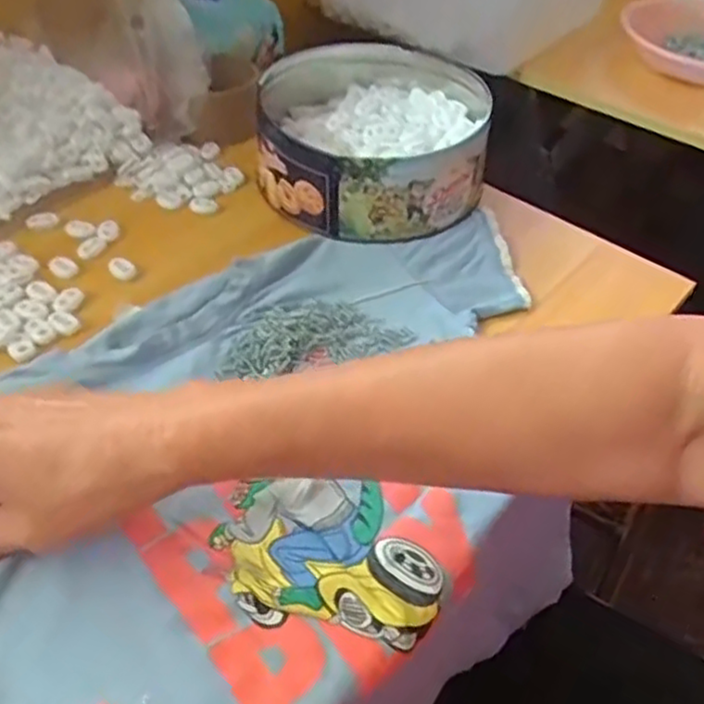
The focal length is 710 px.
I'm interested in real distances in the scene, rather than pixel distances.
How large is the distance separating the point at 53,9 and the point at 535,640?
2.170 feet

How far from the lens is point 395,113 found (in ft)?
1.946

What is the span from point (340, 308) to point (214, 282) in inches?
3.43

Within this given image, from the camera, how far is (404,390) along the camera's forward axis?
0.988 feet

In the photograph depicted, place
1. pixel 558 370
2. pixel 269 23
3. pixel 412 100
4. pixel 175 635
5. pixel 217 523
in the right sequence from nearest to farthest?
pixel 558 370
pixel 175 635
pixel 217 523
pixel 412 100
pixel 269 23

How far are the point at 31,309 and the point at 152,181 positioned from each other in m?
0.166

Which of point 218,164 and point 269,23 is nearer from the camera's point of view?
point 218,164

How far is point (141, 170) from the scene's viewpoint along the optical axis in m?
0.580

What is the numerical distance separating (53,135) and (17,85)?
69 mm

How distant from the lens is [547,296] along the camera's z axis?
1.861 ft

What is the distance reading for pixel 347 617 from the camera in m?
0.335

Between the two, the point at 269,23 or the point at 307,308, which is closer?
the point at 307,308

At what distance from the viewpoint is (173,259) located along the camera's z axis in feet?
1.679

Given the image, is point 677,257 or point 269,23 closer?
point 269,23

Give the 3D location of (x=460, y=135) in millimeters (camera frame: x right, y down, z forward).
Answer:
(86, -171, 561)

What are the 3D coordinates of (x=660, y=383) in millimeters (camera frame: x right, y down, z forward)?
(124, 12, 283)

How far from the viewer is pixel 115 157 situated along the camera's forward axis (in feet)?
1.894

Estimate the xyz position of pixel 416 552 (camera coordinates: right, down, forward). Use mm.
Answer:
(32, 101, 357)

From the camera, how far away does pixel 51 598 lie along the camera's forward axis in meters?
0.333

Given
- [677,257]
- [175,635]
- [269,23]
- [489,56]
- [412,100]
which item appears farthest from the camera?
[677,257]

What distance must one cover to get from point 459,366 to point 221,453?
107 mm

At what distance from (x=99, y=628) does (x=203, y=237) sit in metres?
0.295

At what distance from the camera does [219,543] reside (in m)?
0.359
